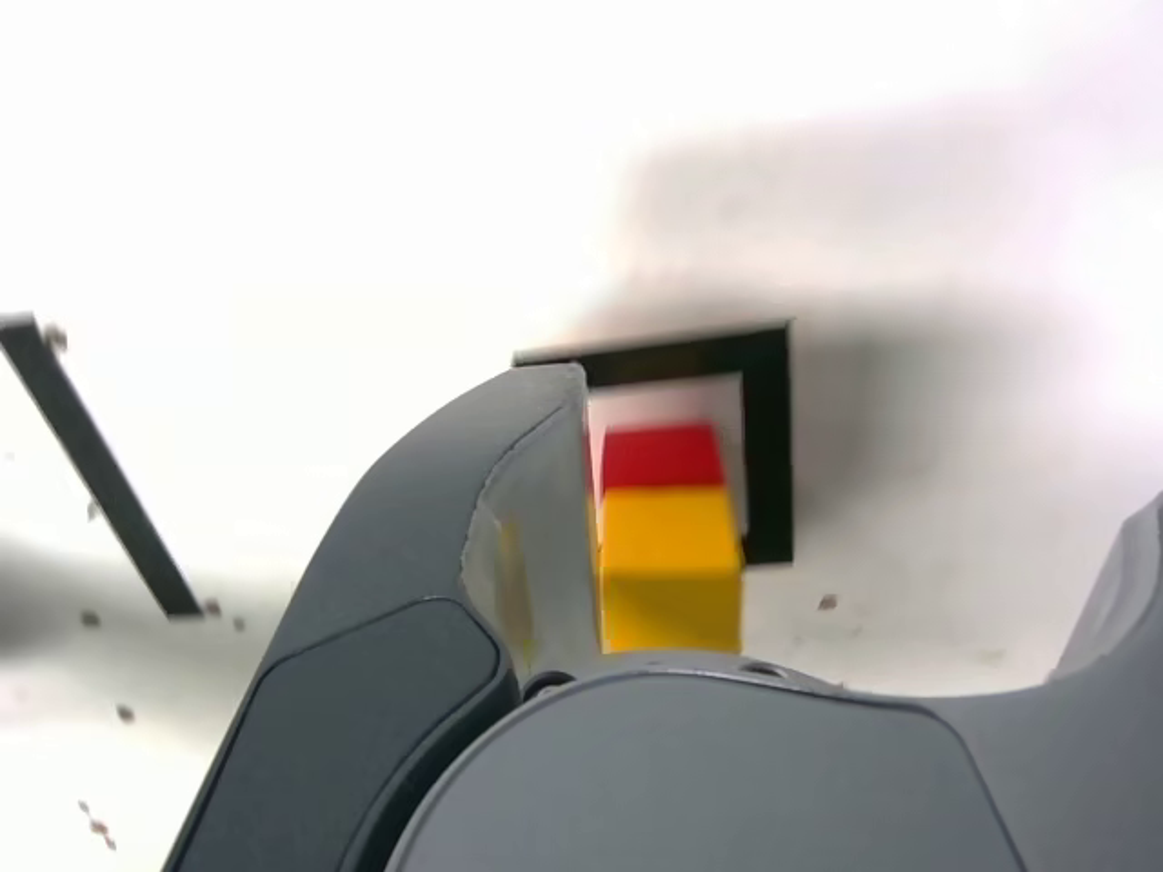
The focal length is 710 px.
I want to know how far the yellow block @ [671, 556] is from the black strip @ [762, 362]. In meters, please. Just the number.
0.08
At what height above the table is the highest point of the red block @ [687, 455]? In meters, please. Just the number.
0.04
